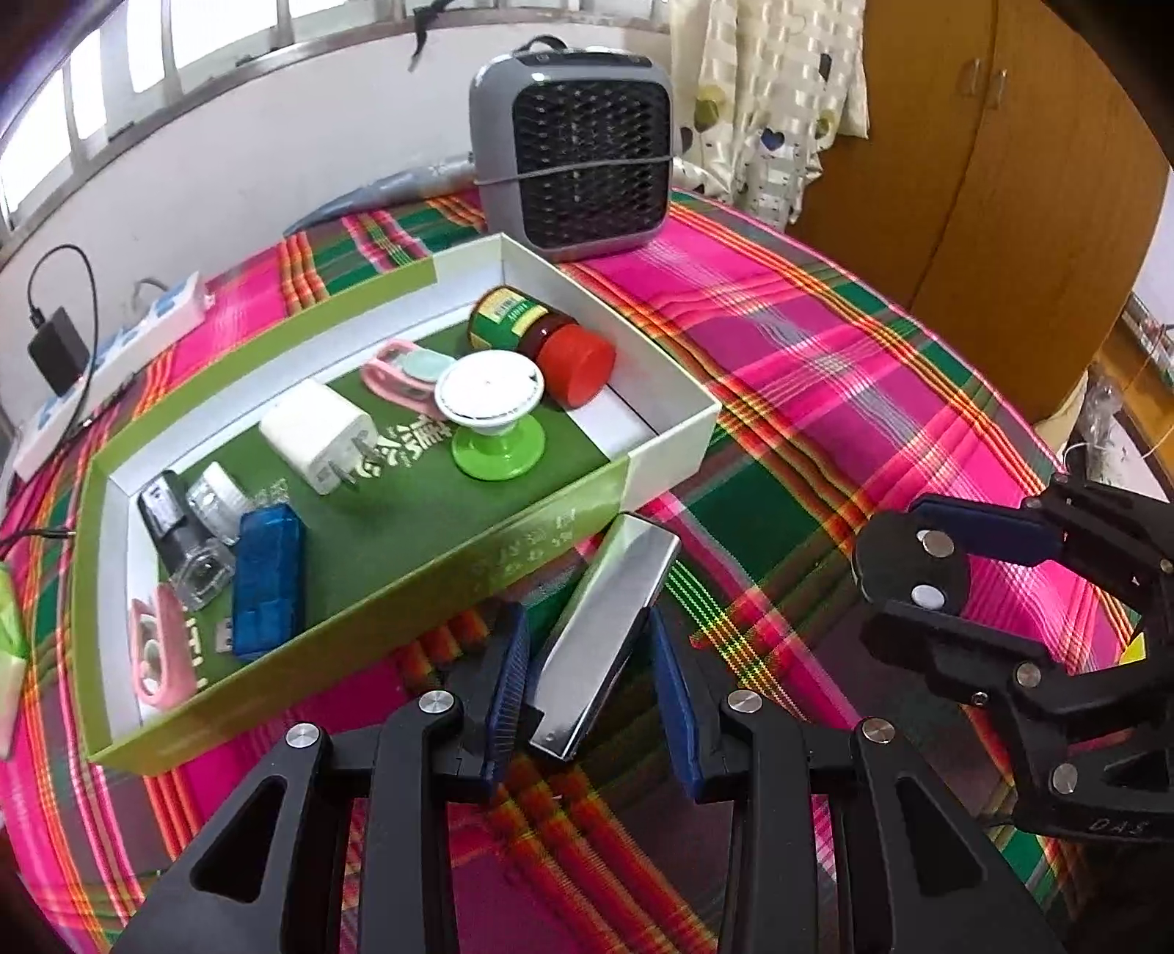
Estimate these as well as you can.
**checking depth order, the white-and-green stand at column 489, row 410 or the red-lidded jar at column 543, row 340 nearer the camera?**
The white-and-green stand

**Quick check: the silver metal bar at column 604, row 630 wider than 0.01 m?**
Yes

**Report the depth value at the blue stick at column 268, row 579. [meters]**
Roughly 0.113 m

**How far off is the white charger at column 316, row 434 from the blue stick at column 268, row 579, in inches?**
Roughly 2.1 in

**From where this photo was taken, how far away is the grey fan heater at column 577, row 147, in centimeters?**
Roughly 17.8 cm

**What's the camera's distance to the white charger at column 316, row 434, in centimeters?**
Roughly 13.8 cm

